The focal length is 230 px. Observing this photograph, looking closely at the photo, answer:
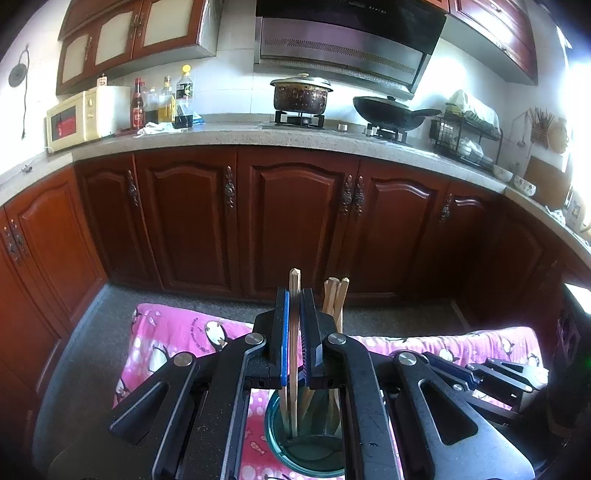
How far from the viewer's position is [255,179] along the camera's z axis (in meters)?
0.727

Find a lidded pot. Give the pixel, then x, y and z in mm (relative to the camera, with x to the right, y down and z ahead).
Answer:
(301, 96), at (35, -537, 720)

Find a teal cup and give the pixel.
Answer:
(307, 454)

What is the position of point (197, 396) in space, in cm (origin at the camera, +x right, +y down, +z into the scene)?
(-3.4, 5.6, 6.2)

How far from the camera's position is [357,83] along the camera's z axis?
3.199 feet

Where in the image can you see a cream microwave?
[74,118]

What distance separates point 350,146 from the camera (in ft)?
2.143

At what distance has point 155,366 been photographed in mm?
261

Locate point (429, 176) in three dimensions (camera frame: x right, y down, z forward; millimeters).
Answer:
(512, -244, 714)

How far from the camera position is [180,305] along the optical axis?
39.67 inches

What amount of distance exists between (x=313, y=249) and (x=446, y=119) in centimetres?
114.6

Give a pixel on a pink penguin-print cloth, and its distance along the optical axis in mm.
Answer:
[174, 332], 302 mm

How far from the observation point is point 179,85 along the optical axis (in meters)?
0.672

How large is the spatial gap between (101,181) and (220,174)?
1.815ft

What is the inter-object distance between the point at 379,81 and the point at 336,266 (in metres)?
1.008

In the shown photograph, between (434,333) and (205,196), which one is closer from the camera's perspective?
(205,196)

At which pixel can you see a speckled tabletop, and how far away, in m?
(236, 133), 0.624 m

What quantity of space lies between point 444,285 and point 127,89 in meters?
2.120

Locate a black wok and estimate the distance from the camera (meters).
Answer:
(388, 111), 0.744 meters

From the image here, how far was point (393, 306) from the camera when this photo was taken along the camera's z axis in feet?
3.657

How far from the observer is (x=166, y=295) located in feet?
3.397

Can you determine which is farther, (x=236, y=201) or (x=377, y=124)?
(x=377, y=124)

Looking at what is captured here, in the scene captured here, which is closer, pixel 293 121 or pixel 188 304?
pixel 293 121
